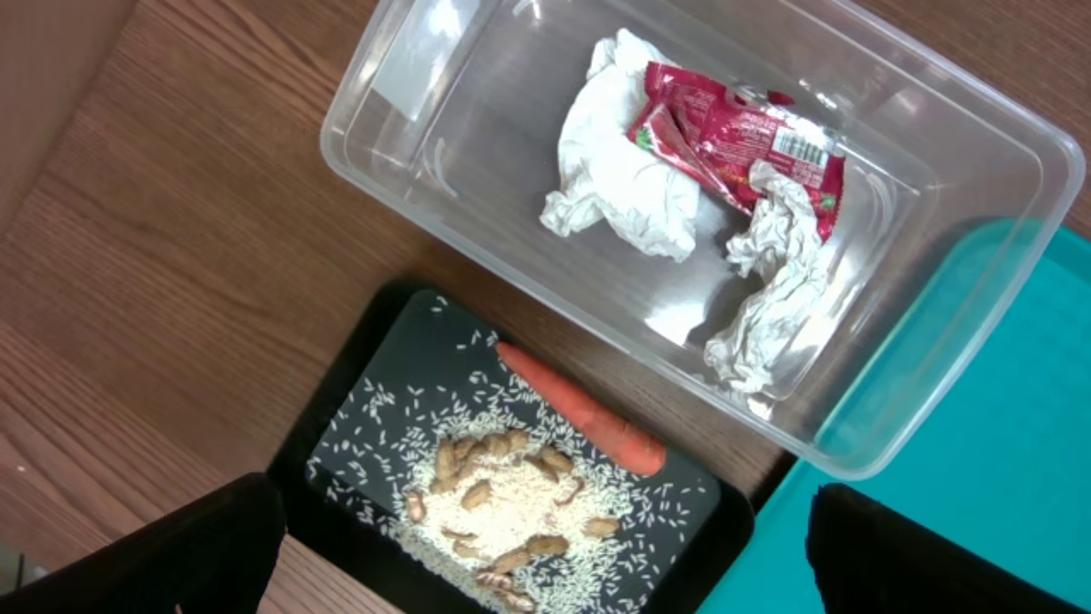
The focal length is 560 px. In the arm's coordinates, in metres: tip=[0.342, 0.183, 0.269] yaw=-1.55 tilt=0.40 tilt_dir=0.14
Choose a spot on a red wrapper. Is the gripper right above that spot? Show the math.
Red wrapper: at (710, 133)
Spot straight below the gripper: (567, 337)
Gap right in the image ≈ 0.079 m
Gap up in the image ≈ 0.120 m
Image right, in the arm's axes = (cos(yaw), sin(yaw)) = (cos(-1.55), sin(-1.55)) = (0.021, -1.000)
Image up, in the arm's axes = (-sin(yaw), cos(yaw)) = (1.000, 0.021)
Move = gap right * image right + gap up * image up = 0.079 * (0.021, -1.000) + 0.120 * (1.000, 0.021) = (0.122, -0.076) m
Target = tip + move = (0.342, 0.183) + (0.122, -0.076) = (0.464, 0.107) m
Distance to move = sqrt(0.122^2 + (-0.076)^2) = 0.144 m
Lined up (within 0.02 m)? 0.144 >= 0.02, so no
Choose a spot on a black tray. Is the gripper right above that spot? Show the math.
Black tray: at (418, 338)
Spot straight below the gripper: (567, 337)
Gap right in the image ≈ -0.101 m
Gap up in the image ≈ -0.002 m
Image right, in the arm's axes = (cos(yaw), sin(yaw)) = (cos(-1.55), sin(-1.55)) = (0.021, -1.000)
Image up, in the arm's axes = (-sin(yaw), cos(yaw)) = (1.000, 0.021)
Move = gap right * image right + gap up * image up = -0.101 * (0.021, -1.000) + (-0.002) * (1.000, 0.021) = (-0.004, 0.101) m
Target = tip + move = (0.342, 0.183) + (-0.004, 0.101) = (0.338, 0.284) m
Distance to move = sqrt((-0.004)^2 + 0.101^2) = 0.101 m
Lined up (within 0.02 m)? 0.101 >= 0.02, so no
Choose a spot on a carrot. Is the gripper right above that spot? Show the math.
Carrot: at (626, 444)
Spot straight below the gripper: (567, 337)
Gap right in the image ≈ 0.037 m
Gap up in the image ≈ -0.064 m
Image right, in the arm's axes = (cos(yaw), sin(yaw)) = (cos(-1.55), sin(-1.55)) = (0.021, -1.000)
Image up, in the arm's axes = (-sin(yaw), cos(yaw)) = (1.000, 0.021)
Move = gap right * image right + gap up * image up = 0.037 * (0.021, -1.000) + (-0.064) * (1.000, 0.021) = (-0.063, -0.038) m
Target = tip + move = (0.342, 0.183) + (-0.063, -0.038) = (0.279, 0.145) m
Distance to move = sqrt((-0.063)^2 + (-0.038)^2) = 0.074 m
Lined up (within 0.02 m)? 0.074 >= 0.02, so no
